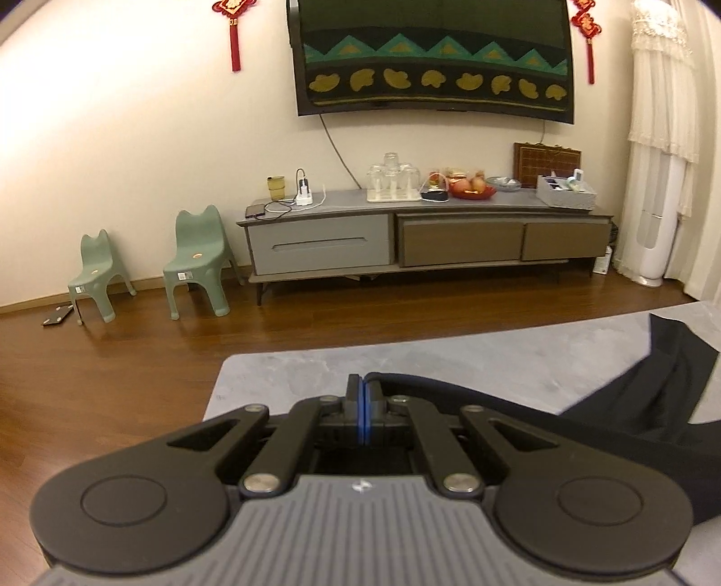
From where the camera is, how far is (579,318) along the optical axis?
134.6 cm

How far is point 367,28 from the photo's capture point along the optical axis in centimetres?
112.2

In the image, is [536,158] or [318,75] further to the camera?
[536,158]

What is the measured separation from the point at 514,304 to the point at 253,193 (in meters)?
1.399

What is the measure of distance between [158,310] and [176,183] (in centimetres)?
71.1

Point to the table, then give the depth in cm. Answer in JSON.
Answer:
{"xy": [293, 374], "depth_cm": 53.9}

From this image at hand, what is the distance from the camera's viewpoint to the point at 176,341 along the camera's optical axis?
56.52 inches

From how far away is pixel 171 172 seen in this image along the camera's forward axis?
151.6 centimetres

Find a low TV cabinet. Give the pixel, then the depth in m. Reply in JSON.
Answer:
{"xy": [424, 235], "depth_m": 1.387}

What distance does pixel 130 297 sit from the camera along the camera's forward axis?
1.816 m

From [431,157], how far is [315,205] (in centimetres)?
64.0

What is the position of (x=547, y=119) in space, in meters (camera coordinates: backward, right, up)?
(-1.346, 0.949, 0.968)

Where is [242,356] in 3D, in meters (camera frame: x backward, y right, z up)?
(-0.584, -0.216, -0.085)

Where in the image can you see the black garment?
[654, 397]

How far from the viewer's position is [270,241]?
55.47 inches

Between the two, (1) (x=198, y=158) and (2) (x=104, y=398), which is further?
(1) (x=198, y=158)

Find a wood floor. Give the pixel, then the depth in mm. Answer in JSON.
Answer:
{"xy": [135, 361], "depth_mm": 1320}

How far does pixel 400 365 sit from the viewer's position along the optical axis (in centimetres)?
53.3

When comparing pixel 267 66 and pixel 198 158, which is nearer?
pixel 267 66

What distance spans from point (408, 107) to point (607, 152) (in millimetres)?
1303

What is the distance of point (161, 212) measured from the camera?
162.4 cm
